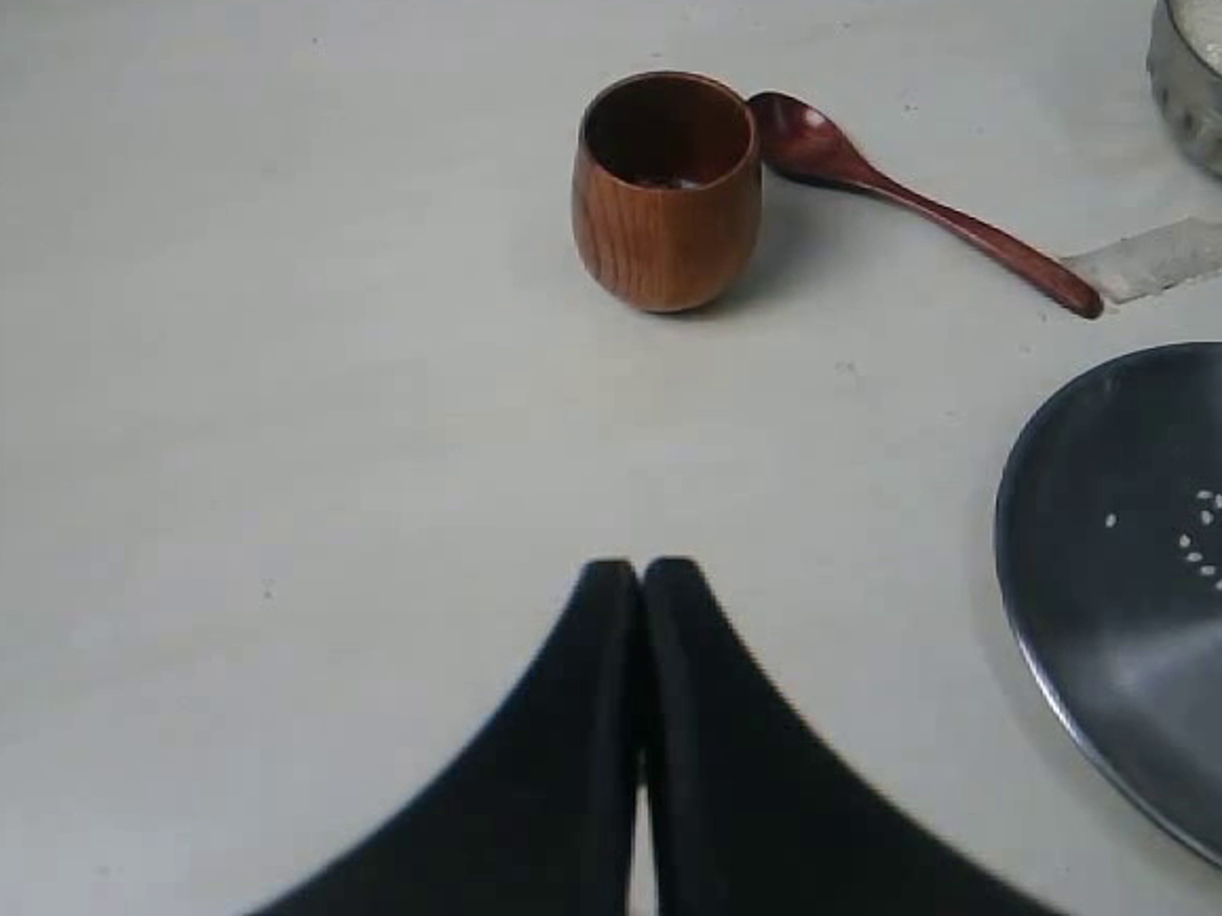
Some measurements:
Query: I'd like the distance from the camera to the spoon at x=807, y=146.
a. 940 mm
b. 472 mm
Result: b.
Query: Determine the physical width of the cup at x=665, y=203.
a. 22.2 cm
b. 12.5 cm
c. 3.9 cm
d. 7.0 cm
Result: d.
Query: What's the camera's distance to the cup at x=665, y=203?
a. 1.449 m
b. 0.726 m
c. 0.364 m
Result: c.
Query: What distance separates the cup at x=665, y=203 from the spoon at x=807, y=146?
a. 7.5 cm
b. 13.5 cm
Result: b.
